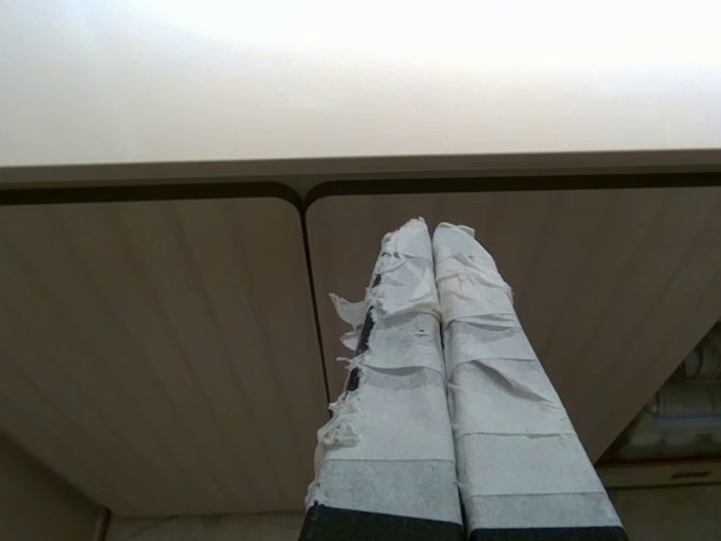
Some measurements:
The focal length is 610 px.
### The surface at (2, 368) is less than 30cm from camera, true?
nope

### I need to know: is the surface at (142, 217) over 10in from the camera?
yep

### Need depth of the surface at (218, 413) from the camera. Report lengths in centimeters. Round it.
79cm

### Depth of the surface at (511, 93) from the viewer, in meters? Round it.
0.48m

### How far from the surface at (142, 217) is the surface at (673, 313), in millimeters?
520mm

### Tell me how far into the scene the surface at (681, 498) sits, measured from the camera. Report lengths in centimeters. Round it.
120cm

